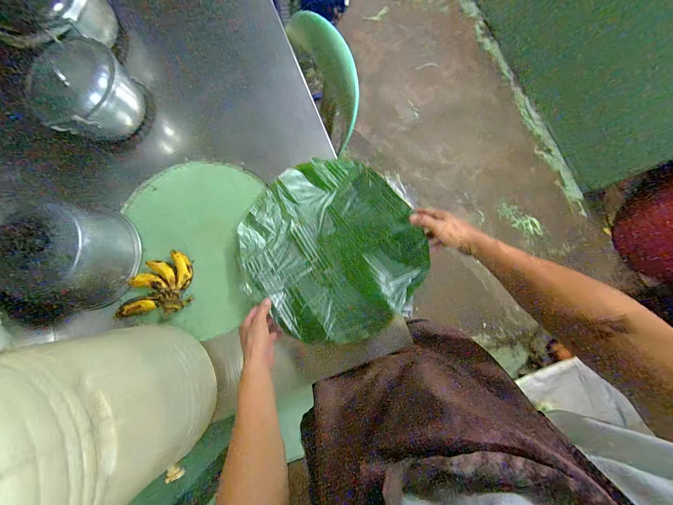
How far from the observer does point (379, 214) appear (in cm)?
62.2

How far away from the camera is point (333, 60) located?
715 mm

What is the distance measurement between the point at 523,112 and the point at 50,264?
1.791m

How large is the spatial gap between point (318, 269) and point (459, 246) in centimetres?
29.0

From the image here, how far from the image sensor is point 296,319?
0.607 m

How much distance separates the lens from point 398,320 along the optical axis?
0.574 meters

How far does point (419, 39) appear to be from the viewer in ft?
4.637

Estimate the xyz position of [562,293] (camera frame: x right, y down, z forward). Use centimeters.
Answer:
(29.0, 5.3, 37.4)

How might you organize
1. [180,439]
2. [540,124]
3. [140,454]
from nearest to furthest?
[140,454] → [180,439] → [540,124]

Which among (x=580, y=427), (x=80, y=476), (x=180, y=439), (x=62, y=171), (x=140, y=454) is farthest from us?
(x=62, y=171)

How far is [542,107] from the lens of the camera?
129.4 centimetres

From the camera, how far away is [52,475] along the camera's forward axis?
0.290 meters

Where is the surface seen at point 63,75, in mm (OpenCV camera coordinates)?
(-553, -358, 591)

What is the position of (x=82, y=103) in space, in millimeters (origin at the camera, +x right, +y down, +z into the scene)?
(-530, -311, 609)

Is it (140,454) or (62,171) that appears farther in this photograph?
(62,171)

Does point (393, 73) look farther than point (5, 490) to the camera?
Yes

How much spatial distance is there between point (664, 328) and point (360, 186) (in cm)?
49.2

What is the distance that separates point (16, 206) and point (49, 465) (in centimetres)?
47.6

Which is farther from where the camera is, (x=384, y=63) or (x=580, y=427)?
(x=384, y=63)

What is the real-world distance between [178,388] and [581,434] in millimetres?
553

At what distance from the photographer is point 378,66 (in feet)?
4.955

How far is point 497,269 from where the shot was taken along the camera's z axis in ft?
1.524

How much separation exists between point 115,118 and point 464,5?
1.652 m
